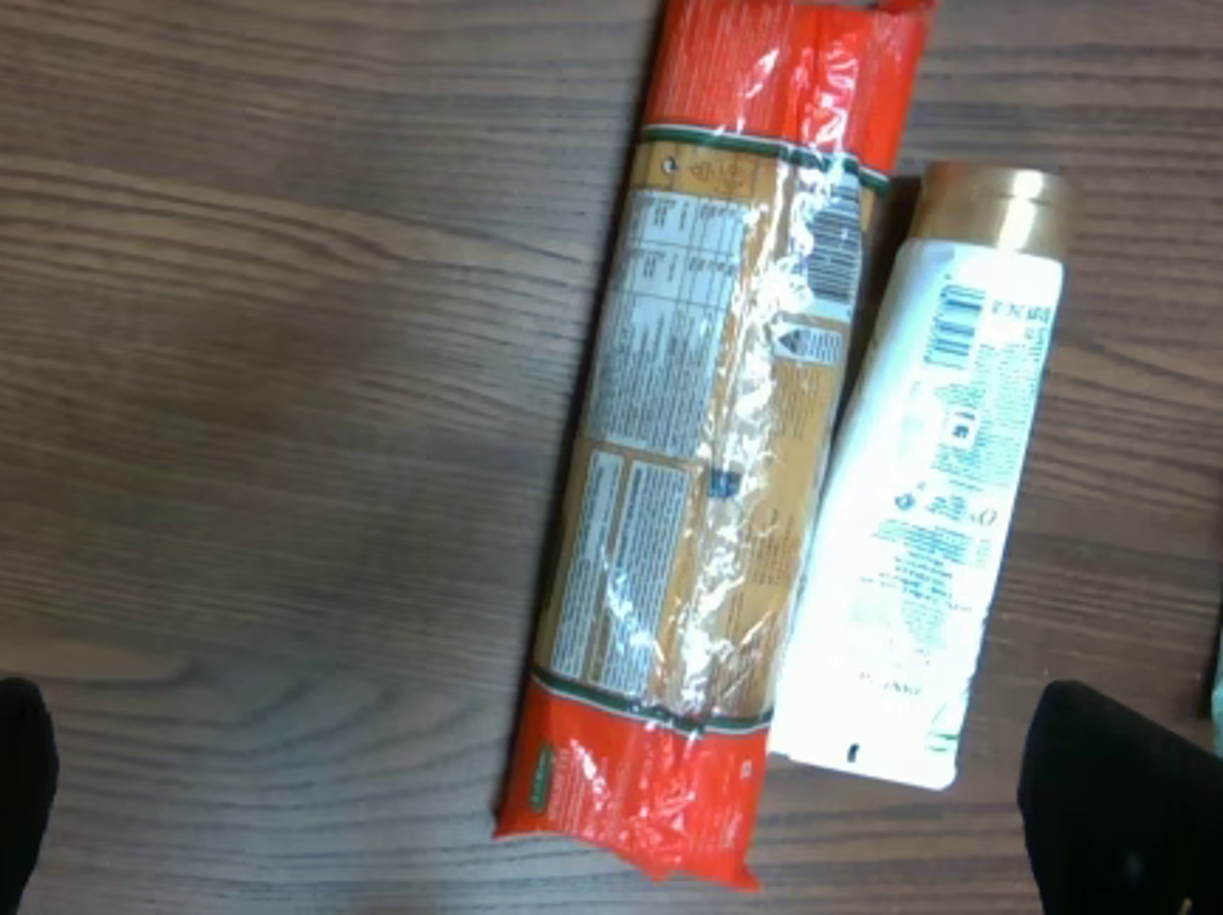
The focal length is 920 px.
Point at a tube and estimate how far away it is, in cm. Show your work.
Pixel: (927, 453)
Edge pixels: (857, 771), (990, 167)
Size in the image = sqrt((990 - 857)^2 + (771 - 167)^2) = 618 px
Physical size: about 21.0 cm
Depth = focal length * physical size / size in the image = 920 * 21.0 / 618 = 31.3 cm
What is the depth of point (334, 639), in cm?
32.5
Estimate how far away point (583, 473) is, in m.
0.301
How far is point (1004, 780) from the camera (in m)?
0.343
